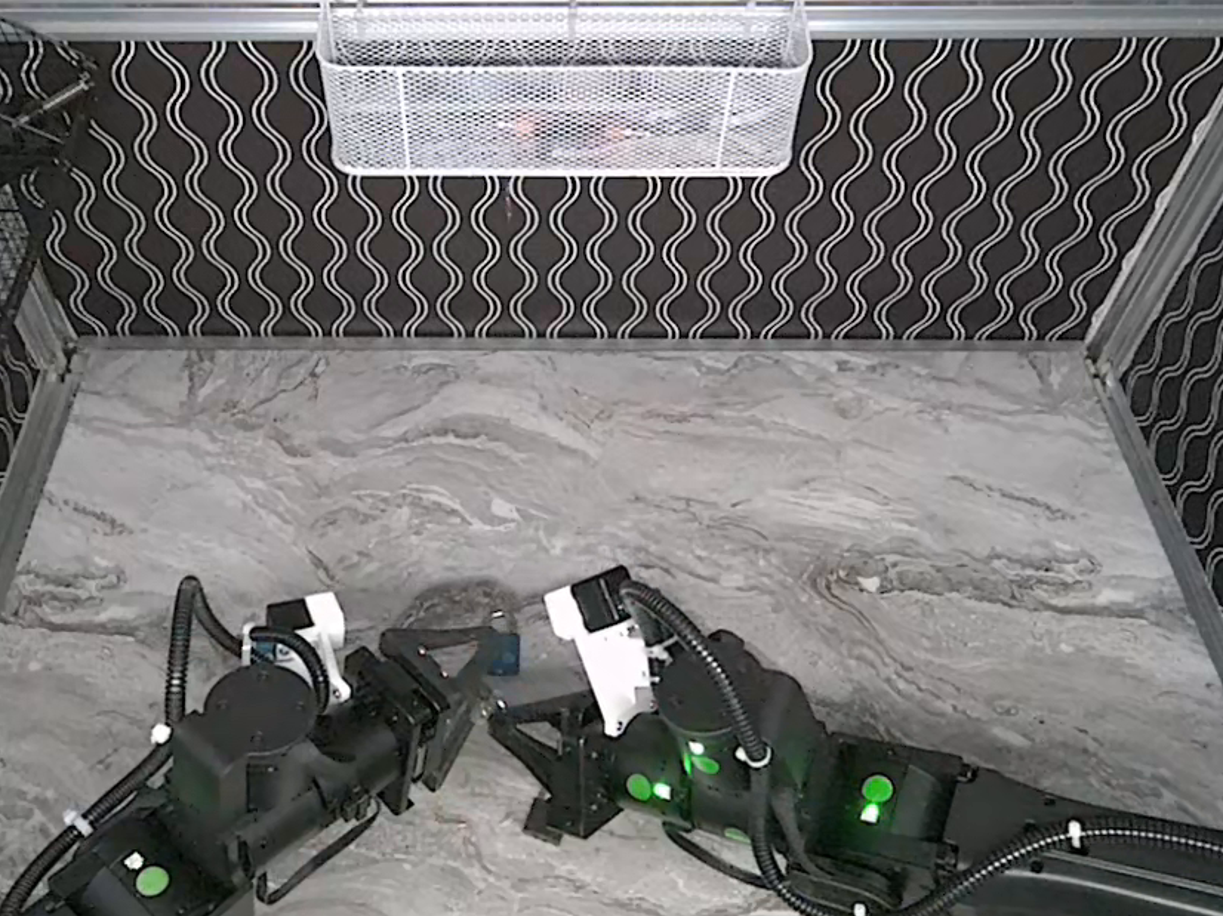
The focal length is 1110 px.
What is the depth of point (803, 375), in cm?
120.1
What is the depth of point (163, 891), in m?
0.554
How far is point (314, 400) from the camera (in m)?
1.176
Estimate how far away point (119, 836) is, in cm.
57.2
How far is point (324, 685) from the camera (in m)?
0.648
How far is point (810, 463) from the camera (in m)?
1.122
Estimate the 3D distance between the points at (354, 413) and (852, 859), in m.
0.748
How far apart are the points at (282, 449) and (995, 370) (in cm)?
77.1
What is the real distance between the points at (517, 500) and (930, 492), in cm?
41.4
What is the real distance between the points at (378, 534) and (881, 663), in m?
0.479
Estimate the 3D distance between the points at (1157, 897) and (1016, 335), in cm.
88.9
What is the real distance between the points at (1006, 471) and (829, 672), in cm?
31.7
